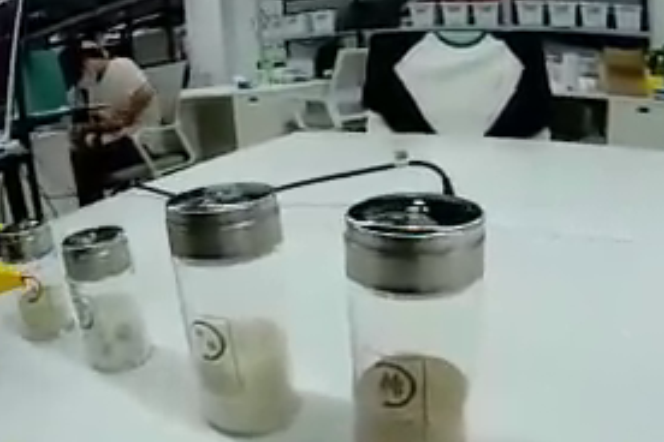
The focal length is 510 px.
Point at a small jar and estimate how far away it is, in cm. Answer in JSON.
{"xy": [412, 243], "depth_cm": 16.9}
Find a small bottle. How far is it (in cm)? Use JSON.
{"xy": [97, 255], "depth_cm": 28.4}
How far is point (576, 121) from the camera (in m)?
2.75
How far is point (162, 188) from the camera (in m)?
0.79
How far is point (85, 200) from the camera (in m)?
2.25
